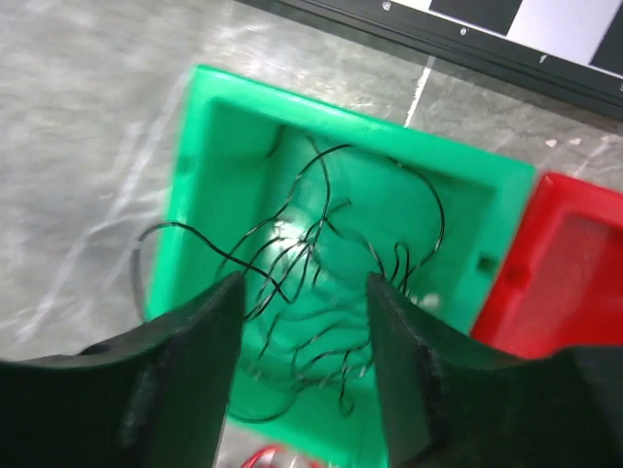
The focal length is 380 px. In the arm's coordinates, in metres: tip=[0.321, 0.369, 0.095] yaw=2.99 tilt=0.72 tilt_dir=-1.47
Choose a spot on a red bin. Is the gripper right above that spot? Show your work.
Red bin: pixel (557, 292)
Where the gripper would land: (336, 244)
Gap right in the picture ≈ 0.116 m
Gap up in the picture ≈ -0.022 m
Picture right, in the arm's axes = (cos(yaw), sin(yaw)) = (cos(2.99), sin(2.99)) = (-0.989, 0.151)
Picture up, in the arm's axes = (-sin(yaw), cos(yaw)) = (-0.151, -0.989)
Move = gap right · picture right + gap up · picture up = 0.116 · (-0.989, 0.151) + (-0.022) · (-0.151, -0.989) = (-0.111, 0.039) m
Goal = tip + move = (0.321, 0.369) + (-0.111, 0.039) = (0.210, 0.408) m
Distance to move = √((-0.111)² + 0.039²) = 0.118 m
Lined up (within 0.02 m)? 0.118 ≥ 0.02, so no
